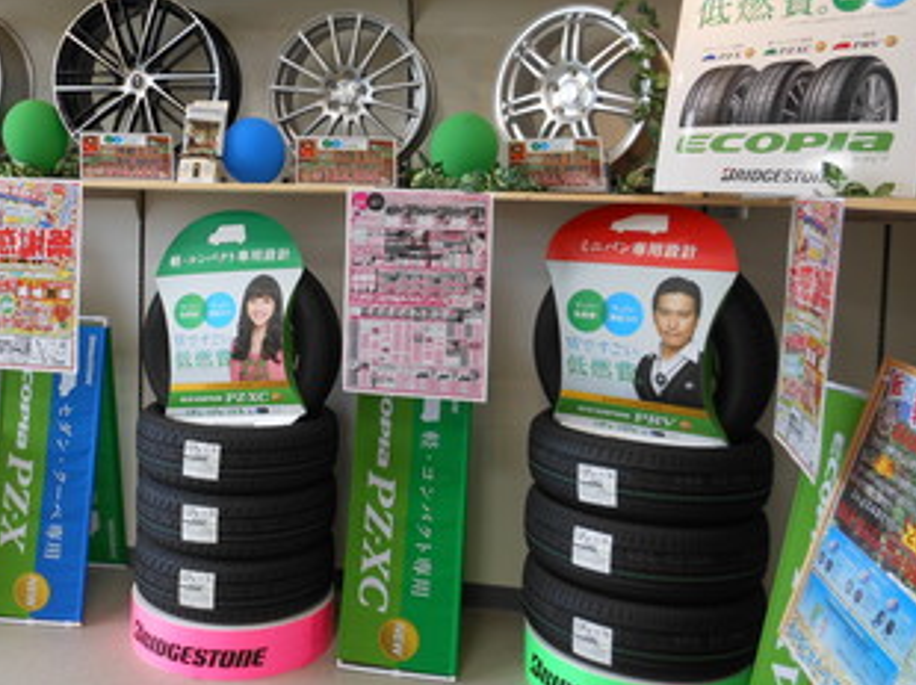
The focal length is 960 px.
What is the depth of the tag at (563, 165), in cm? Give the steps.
Opposite edges: (506, 164), (605, 164)
Actual span: about 26.2 cm
Span in pixels = 605 - 506 = 99 px
Depth = focal length * actual span / span in pixels = 960 * 26.2 / 99 = 254.1 cm
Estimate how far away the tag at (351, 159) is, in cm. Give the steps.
Opposite edges: (293, 159), (397, 162)
Actual span: about 26.1 cm
Span in pixels = sqrt((397 - 293)^2 + (162 - 159)^2) = 104 px
Depth = focal length * actual span / span in pixels = 960 * 26.1 / 104 = 240.9 cm
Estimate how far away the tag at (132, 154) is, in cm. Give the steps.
Opposite edges: (79, 156), (175, 158)
Actual span: about 25.4 cm
Span in pixels = sqrt((175 - 79)^2 + (158 - 156)^2) = 96 px
Depth = focal length * actual span / span in pixels = 960 * 25.4 / 96 = 254.0 cm
